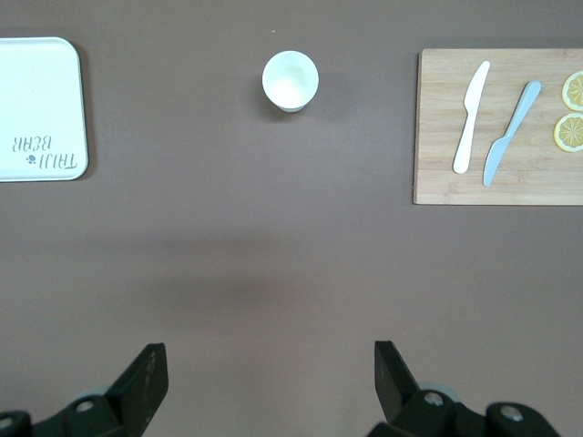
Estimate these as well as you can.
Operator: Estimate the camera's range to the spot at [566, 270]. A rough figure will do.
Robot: Seen from the camera, the spot at [566, 270] lies at a depth of 580 millimetres.
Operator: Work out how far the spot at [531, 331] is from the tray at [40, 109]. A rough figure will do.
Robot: Measured point to point, the spot at [531, 331] and the tray at [40, 109] are 890 millimetres apart.
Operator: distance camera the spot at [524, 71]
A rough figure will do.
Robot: Along the camera's viewing axis, the spot at [524, 71] is 535 millimetres out.
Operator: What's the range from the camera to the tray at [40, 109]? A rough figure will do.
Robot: The distance from the camera to the tray at [40, 109] is 561 millimetres.
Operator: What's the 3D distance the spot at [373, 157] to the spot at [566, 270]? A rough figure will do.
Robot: A straight line from the spot at [373, 157] to the spot at [566, 270] would be 374 millimetres long.
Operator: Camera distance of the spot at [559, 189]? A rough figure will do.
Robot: Looking through the camera, the spot at [559, 189] is about 555 millimetres away.
